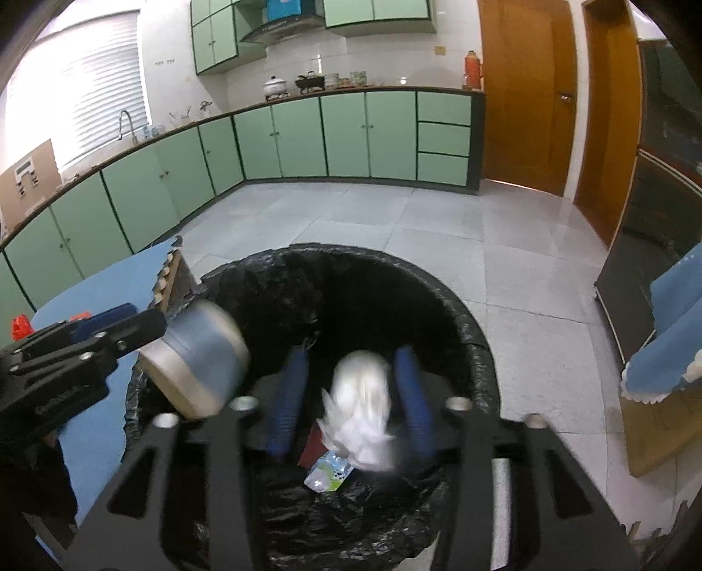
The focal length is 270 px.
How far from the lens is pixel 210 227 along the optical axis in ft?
5.364

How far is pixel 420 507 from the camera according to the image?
0.108 meters

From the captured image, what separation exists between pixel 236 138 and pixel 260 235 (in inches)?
50.68

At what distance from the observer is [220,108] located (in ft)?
6.925

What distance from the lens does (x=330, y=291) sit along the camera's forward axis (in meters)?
0.321

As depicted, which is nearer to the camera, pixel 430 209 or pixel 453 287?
pixel 453 287

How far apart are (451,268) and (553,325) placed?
0.487m

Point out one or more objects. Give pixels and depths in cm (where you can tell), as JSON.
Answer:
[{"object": "small printed packet", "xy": [329, 471]}, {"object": "crumpled white tissue", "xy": [362, 415]}, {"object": "black-lined trash bin", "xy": [443, 289], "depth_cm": 23.8}]

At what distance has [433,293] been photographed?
239mm

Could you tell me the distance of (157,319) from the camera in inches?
4.89

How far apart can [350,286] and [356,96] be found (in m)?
1.750

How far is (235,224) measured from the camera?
161.2 centimetres

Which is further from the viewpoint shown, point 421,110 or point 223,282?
point 421,110

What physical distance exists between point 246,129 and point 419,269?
92.27 inches

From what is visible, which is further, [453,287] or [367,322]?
[453,287]

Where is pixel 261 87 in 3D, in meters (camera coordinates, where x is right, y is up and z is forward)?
(-0.910, 1.991, 2.013)

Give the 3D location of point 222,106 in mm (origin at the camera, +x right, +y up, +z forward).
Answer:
(-1392, 1931, 2139)

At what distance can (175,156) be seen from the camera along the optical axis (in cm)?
147.9
